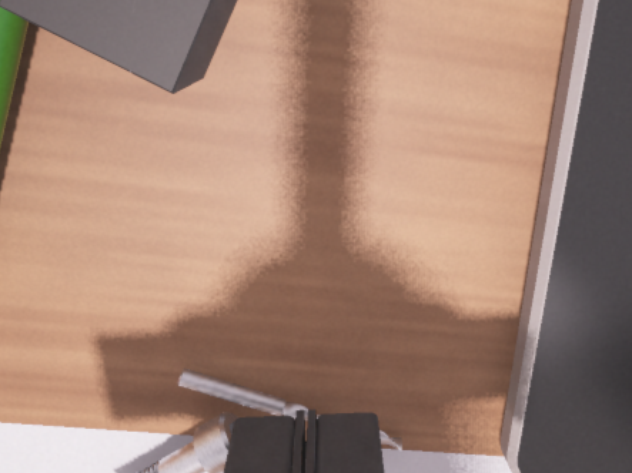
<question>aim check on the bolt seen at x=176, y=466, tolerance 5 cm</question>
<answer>yes</answer>
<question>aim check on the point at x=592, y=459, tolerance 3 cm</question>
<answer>no</answer>
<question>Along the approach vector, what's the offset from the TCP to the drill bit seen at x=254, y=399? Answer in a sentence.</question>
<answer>Moving straight along its axis, the tool tip reaches the level of the drill bit seen at x=254, y=399 after 0.014 m.</answer>
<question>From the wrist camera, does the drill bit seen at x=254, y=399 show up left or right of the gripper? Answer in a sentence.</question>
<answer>Relative to the gripper, the drill bit seen at x=254, y=399 is on the left.</answer>
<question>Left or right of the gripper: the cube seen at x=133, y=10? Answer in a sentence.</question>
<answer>Relative to the gripper, the cube seen at x=133, y=10 is on the left.</answer>
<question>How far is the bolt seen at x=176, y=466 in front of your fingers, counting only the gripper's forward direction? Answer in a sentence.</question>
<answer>The forward distance from the fingertips along the approach axis to the bolt seen at x=176, y=466 is 0.007 m.</answer>
